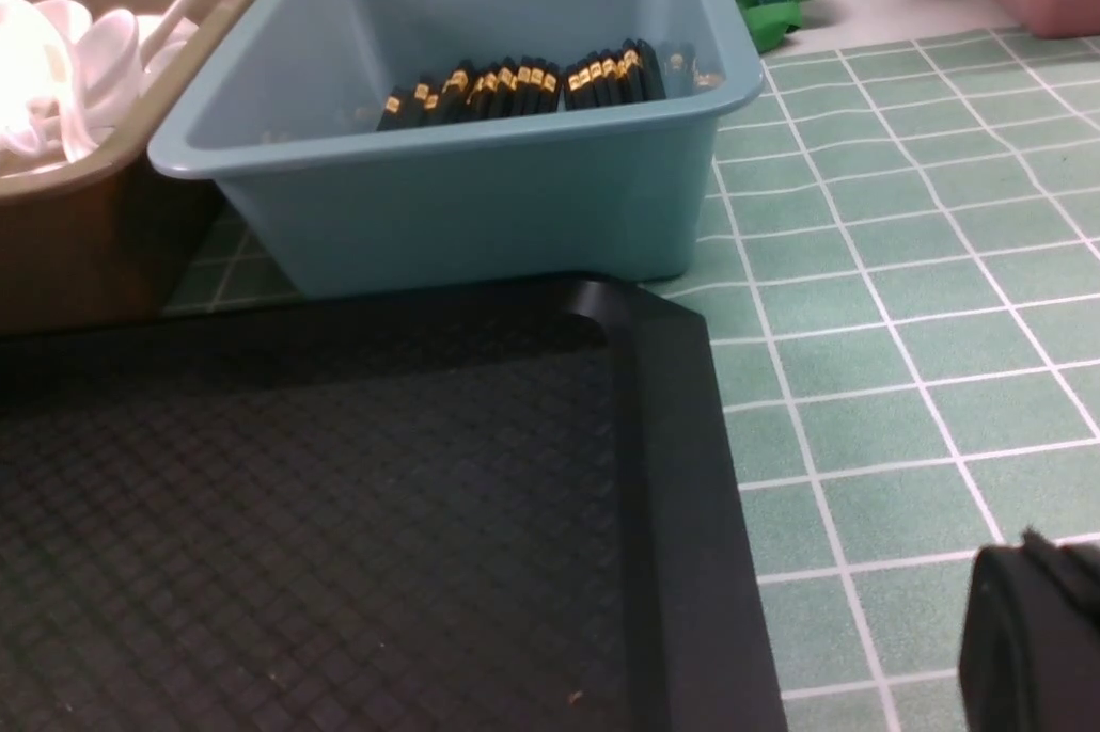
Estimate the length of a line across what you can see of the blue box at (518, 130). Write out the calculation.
Actual span ≈ 20.8 cm
Edges: (158, 130), (716, 130)
Span in the image = 716 - 158 = 558 px
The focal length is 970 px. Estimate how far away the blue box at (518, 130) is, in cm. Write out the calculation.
Depth = focal length × actual span / span in the image = 970 × 20.8 / 558 = 36.2 cm
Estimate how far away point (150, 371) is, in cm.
38.9
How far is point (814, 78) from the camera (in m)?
0.544
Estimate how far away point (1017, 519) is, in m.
0.288
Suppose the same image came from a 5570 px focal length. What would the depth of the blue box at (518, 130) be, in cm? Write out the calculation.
Depth = focal length × actual span / span in the image = 5570 × 20.8 / 558 = 207.6 cm
